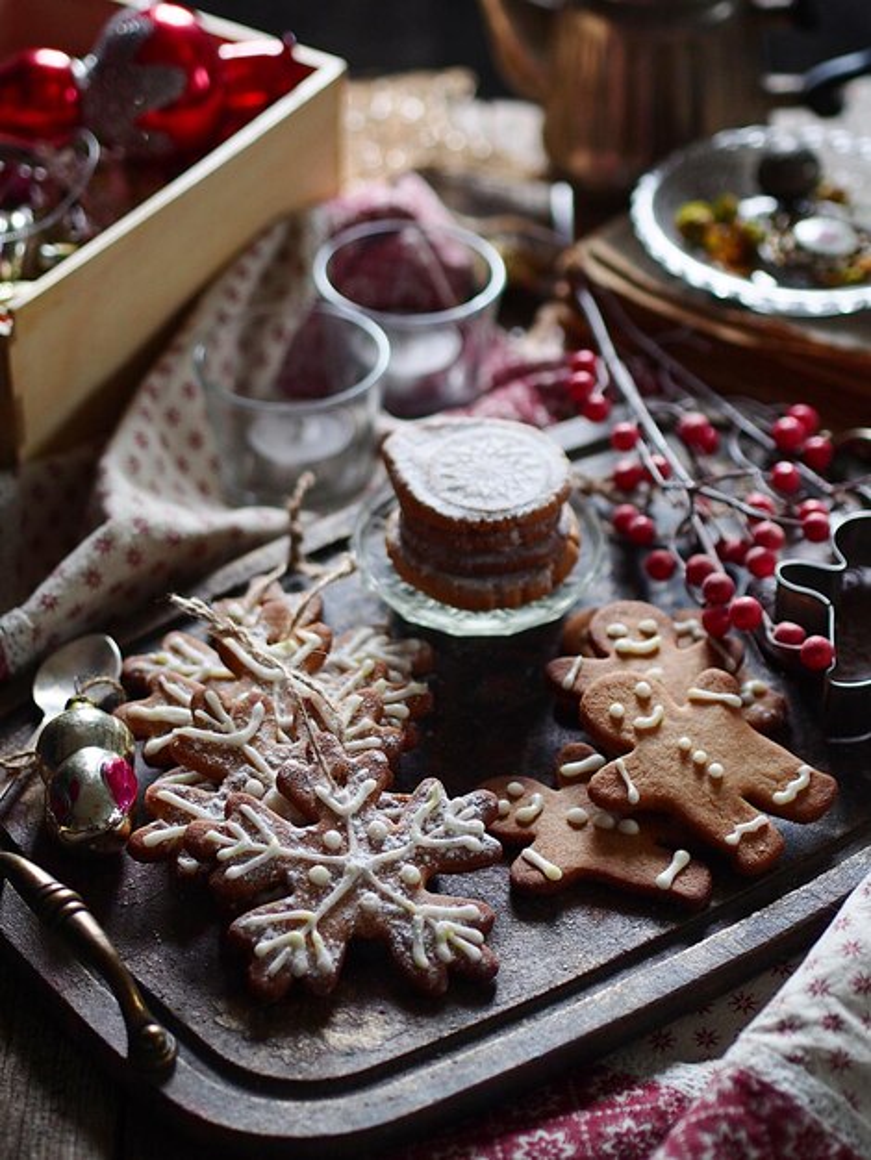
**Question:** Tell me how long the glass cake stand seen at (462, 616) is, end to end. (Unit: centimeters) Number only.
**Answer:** 7.8

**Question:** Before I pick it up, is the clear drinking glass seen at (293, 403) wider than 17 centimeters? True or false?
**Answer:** false

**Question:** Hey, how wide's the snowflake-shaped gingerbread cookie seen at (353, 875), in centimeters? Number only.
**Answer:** 9.2

